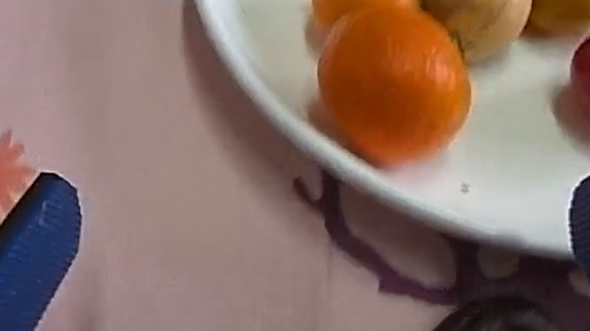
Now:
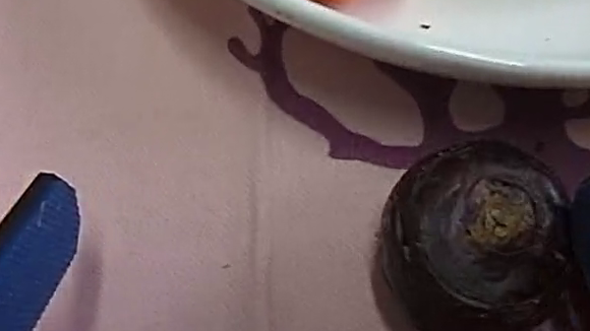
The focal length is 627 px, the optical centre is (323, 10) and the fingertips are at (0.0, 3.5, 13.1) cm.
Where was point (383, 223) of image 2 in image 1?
out of view
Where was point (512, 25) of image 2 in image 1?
[535, 194]
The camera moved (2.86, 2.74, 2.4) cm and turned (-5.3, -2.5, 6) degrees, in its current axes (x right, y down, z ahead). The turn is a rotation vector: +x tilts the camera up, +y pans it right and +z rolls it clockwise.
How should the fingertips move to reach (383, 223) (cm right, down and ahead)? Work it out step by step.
Match in image 1: out of view, so can't triangulate
Depth by eye ≈ 13.2 cm
Right of the camera ≈ 1.3 cm
Down from the camera ≈ 4.7 cm
Offset = (right, down, depth) - fingertips = (1.3, 4.7, 13.2) - (0.0, 3.5, 13.1) = (1.3, 1.2, 0.1) cm
If I closed now, would that point be between the fingertips? maybe
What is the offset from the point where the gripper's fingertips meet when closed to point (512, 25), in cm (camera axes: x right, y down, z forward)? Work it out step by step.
Match in image 1: (535, 194)
Lens distortion: too large to triangulate
Depth by eye ≈ 15.7 cm
Right of the camera ≈ 4.9 cm
Down from the camera ≈ 0.4 cm
Offset = (right, down, depth) - fingertips = (4.9, 0.4, 15.7) - (0.0, 3.5, 13.1) = (4.9, -3.1, 2.6) cm
If I closed now, would that point be between the fingertips? no
